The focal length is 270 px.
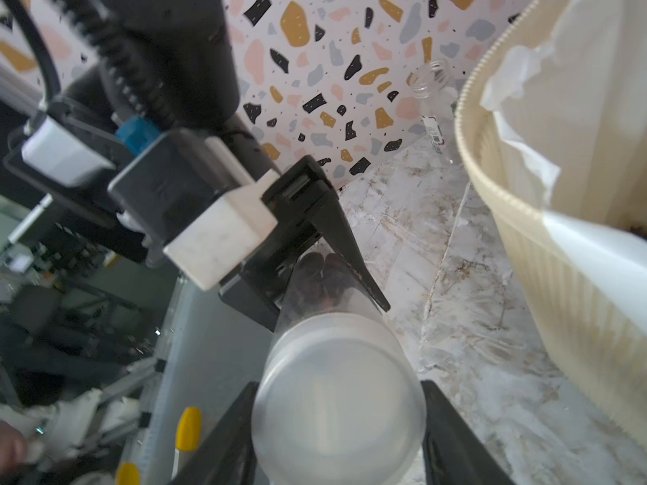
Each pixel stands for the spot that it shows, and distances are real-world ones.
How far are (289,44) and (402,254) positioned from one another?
0.444 m

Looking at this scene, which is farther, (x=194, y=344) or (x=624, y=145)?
(x=194, y=344)

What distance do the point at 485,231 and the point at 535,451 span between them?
0.256 metres

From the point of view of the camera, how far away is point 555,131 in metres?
0.153

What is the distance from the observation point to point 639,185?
8.87 inches

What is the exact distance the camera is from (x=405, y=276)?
0.445 meters

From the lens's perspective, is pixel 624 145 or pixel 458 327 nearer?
pixel 624 145

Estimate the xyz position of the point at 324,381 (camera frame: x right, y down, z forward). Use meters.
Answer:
(0.001, 0.038, 0.080)

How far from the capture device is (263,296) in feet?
0.549

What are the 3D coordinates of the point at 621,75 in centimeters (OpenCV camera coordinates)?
(18.0, -9.4, 15.2)

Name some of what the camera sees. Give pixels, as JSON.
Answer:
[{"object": "jar", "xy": [319, 294]}]

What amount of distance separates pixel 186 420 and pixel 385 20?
0.813 m

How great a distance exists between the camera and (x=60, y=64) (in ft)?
1.763

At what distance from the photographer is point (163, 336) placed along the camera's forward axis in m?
0.831

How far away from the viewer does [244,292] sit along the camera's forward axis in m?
0.165

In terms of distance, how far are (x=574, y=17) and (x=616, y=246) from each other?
0.429 ft

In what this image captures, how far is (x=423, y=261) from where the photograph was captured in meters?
0.439

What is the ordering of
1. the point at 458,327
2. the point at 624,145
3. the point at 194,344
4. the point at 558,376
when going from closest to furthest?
the point at 624,145
the point at 558,376
the point at 458,327
the point at 194,344
